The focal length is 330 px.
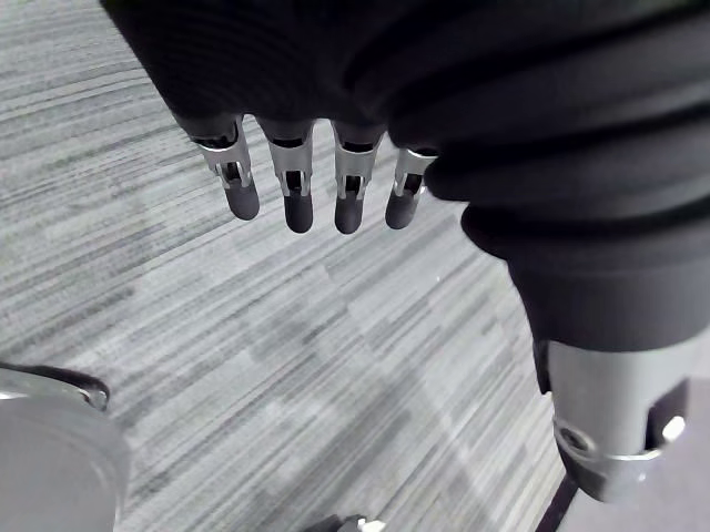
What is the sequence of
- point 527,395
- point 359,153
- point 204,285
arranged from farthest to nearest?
point 527,395 > point 204,285 > point 359,153

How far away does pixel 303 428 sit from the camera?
2.017ft

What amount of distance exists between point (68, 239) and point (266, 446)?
0.434 meters

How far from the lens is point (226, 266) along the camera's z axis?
57.6 centimetres

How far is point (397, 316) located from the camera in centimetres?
76.5

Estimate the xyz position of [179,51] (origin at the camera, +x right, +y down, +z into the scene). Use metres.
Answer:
(-0.035, -0.042, 0.063)

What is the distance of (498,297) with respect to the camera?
38.49 inches

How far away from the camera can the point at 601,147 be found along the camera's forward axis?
47 millimetres

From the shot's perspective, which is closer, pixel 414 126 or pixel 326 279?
pixel 414 126

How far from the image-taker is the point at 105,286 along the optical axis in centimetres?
48.4

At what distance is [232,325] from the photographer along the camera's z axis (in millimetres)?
569

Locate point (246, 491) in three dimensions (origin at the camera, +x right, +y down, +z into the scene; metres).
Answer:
(-0.191, 0.354, 0.551)

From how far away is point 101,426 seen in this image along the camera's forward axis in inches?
18.25

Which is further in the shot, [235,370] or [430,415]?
[430,415]

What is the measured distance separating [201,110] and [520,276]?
84mm

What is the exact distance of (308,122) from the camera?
0.108 meters

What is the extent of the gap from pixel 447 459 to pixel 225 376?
562 mm

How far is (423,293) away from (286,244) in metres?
0.356

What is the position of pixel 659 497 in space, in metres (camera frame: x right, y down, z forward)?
(0.814, 0.608, 0.907)

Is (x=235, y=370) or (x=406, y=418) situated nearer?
(x=235, y=370)

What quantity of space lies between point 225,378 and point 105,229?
0.938 feet

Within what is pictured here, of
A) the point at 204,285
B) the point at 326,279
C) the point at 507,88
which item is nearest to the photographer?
the point at 507,88

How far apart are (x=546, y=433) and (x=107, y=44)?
54.26 inches
